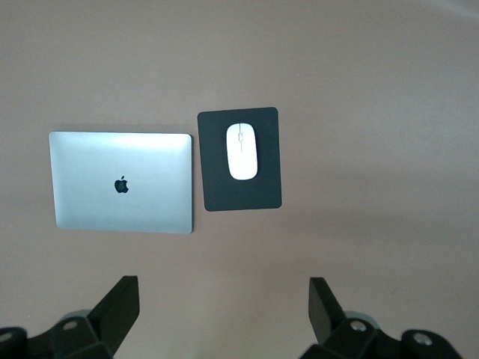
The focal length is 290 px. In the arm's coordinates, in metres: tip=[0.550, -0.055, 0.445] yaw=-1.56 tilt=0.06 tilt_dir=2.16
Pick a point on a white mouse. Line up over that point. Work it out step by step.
White mouse: at (240, 134)
Spot straight below the gripper: (247, 186)
Gap right in the image ≈ -0.010 m
Gap up in the image ≈ 0.109 m
Image right, in the arm's axes = (cos(yaw), sin(yaw)) = (cos(-1.56), sin(-1.56)) = (0.011, -1.000)
Image up, in the arm's axes = (-sin(yaw), cos(yaw)) = (1.000, 0.011)
Move = gap right × image right + gap up × image up = -0.010 × (0.011, -1.000) + 0.109 × (1.000, 0.011) = (0.109, 0.011) m
Target = tip + move = (0.550, -0.055) + (0.109, 0.011) = (0.659, -0.044) m
Length of the move = √(0.109² + 0.011²) = 0.110 m
Already lined up (within 0.02 m)? 0.110 ≥ 0.02, so no
